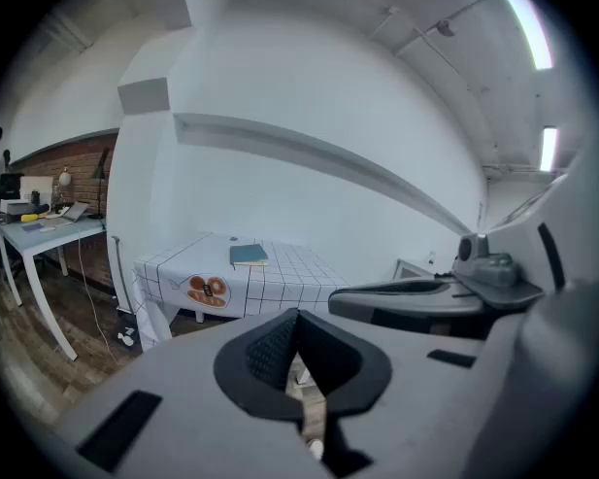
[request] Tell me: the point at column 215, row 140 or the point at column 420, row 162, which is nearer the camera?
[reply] point at column 215, row 140
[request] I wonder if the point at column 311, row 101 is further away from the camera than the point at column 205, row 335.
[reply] yes
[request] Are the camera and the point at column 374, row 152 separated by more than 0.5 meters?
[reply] yes
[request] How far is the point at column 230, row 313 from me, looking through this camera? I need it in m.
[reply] 0.448
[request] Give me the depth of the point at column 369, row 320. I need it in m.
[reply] 0.085
